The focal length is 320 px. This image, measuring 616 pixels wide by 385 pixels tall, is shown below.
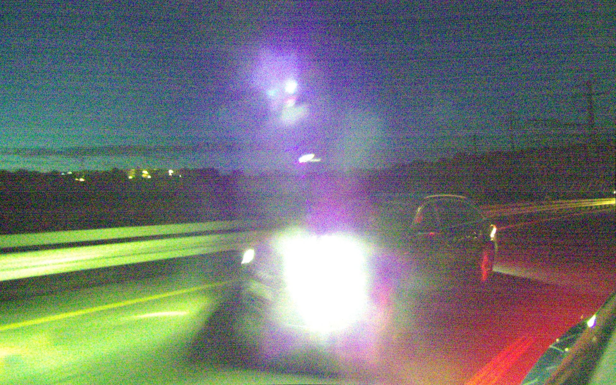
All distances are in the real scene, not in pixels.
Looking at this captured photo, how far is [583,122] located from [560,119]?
26.1 feet

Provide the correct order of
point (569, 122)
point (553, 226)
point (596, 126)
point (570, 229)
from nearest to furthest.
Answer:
point (570, 229)
point (553, 226)
point (569, 122)
point (596, 126)

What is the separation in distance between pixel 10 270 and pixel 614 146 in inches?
5504

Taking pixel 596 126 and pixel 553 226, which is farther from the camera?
pixel 596 126

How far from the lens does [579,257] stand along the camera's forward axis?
714 cm

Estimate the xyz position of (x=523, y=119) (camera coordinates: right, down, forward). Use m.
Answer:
(43.13, -13.04, 62.53)

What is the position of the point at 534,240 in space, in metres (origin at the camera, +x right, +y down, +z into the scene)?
(6.95, 1.49, 9.61)

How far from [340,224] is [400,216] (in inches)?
72.8

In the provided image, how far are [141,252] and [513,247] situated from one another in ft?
168

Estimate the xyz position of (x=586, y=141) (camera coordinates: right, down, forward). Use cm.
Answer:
(6070, -984, 6846)

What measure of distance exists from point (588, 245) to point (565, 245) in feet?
2.46

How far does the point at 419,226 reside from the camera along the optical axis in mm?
4405

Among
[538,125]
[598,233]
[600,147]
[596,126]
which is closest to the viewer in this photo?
[598,233]

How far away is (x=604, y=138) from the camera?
71733 millimetres

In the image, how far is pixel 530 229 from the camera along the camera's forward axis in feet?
39.7

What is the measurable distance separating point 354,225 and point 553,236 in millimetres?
9474

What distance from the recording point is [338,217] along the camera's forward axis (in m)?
5.08

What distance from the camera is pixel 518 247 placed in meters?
8.31

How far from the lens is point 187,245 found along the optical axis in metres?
49.1

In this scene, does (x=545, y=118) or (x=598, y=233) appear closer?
(x=598, y=233)

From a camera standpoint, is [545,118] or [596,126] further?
[596,126]

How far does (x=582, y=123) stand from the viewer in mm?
70811

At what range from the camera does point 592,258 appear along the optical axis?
698cm
